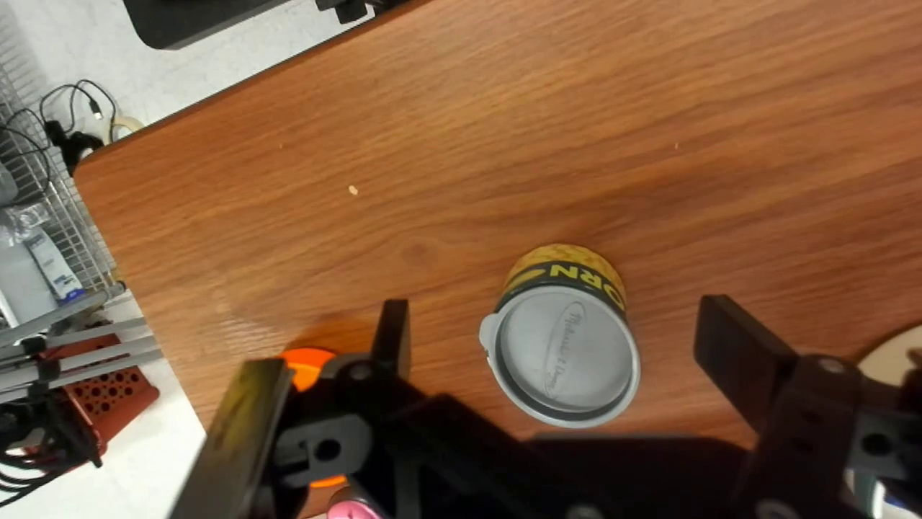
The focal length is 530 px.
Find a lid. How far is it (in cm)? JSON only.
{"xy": [555, 337], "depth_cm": 22.7}
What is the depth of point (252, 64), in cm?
111.3
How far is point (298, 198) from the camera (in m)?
0.30
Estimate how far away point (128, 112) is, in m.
1.22
